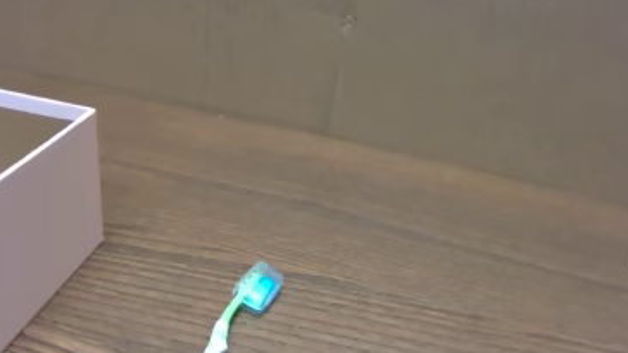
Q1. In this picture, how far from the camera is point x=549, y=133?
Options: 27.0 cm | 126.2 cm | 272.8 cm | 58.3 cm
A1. 58.3 cm

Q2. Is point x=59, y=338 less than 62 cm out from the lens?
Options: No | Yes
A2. Yes

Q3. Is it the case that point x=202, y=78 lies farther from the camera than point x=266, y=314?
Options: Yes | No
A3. Yes

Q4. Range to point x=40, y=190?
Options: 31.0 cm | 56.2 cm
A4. 31.0 cm

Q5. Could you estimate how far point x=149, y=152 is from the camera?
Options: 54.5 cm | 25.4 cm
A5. 54.5 cm

